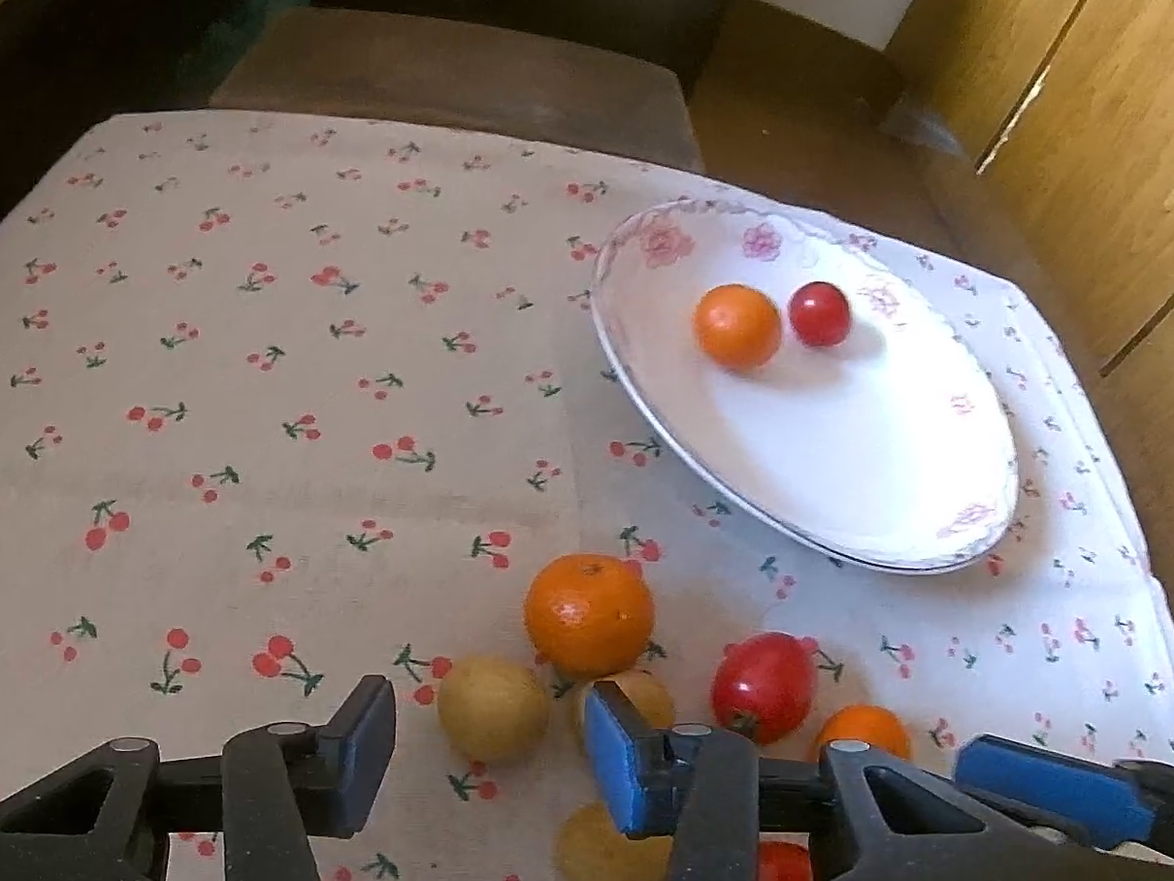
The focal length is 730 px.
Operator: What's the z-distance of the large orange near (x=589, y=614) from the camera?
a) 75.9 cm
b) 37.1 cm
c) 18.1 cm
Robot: c
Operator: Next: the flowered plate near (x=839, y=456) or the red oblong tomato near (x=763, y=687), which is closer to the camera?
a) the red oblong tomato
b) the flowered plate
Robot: a
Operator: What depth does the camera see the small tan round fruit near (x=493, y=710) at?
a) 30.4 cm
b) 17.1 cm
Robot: b
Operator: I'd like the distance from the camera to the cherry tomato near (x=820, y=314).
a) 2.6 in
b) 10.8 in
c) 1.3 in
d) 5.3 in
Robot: b
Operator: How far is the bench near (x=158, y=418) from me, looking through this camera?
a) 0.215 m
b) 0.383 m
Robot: a
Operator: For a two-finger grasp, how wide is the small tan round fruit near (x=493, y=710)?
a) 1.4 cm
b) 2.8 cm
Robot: b
